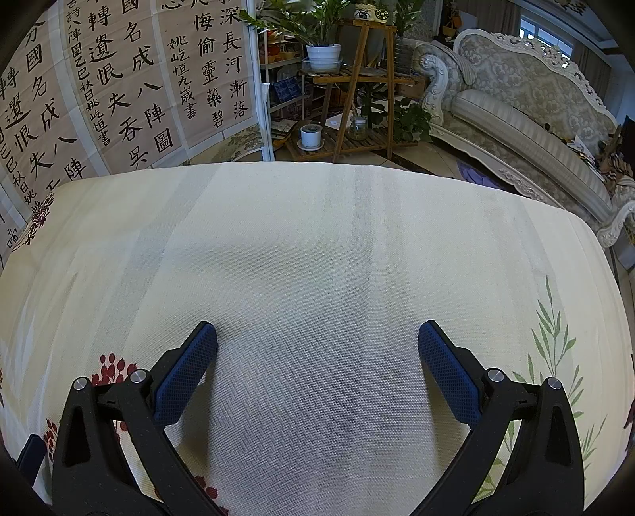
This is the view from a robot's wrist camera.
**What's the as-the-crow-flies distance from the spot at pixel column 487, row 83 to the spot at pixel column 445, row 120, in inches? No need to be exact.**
27 inches or so.

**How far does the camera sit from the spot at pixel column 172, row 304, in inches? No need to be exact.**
5 inches or so.

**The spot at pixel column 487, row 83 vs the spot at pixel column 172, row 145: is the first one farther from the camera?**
yep

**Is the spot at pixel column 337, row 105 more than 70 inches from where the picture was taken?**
nope

